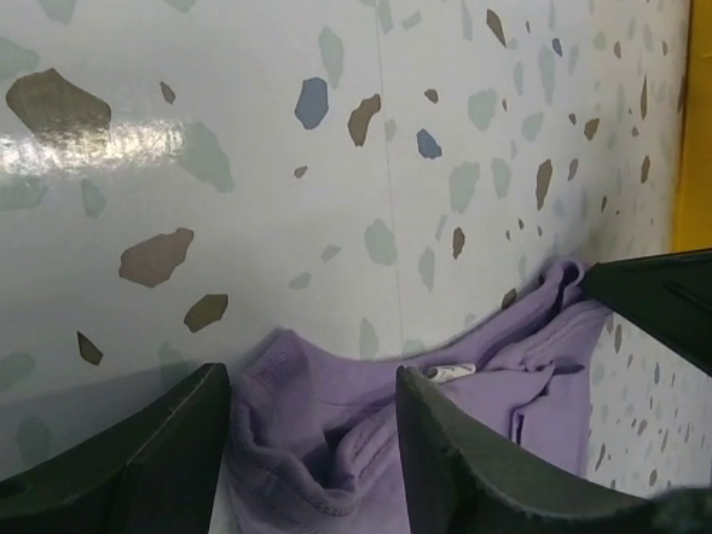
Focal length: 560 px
| camera range to point (x=49, y=235) | 11.7 centimeters |
| measured depth of point (x=657, y=96) | 36.8 centimeters |
| point (x=640, y=533) distance from point (x=443, y=211) | 18.5 centimeters |
